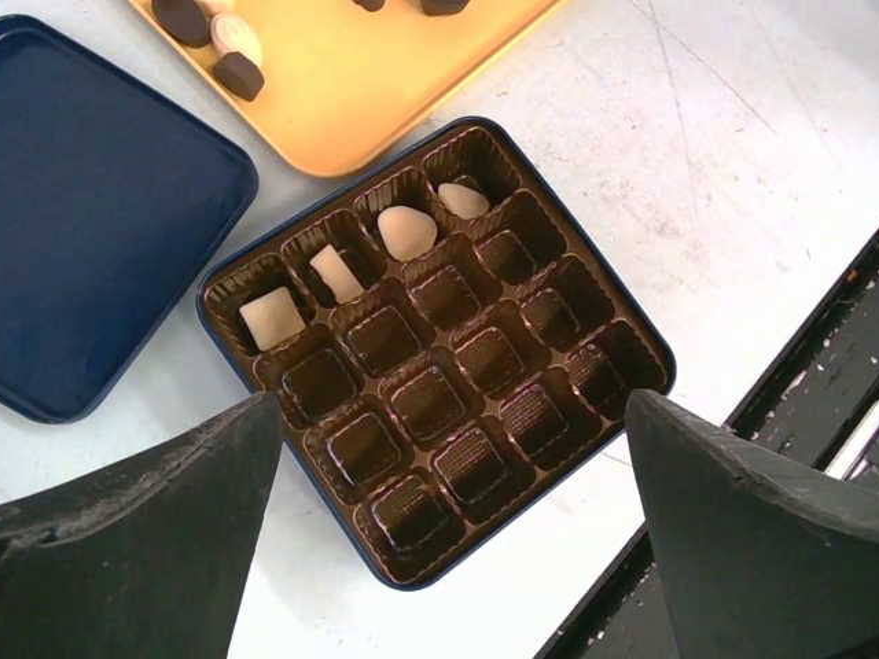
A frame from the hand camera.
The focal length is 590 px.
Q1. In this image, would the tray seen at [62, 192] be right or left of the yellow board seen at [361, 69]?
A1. left

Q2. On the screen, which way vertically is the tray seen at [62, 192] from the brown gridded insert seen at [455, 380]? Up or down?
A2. up

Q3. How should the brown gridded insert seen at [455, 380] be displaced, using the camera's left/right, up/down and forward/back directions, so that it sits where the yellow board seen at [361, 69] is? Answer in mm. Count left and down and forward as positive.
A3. +60, -193, +51

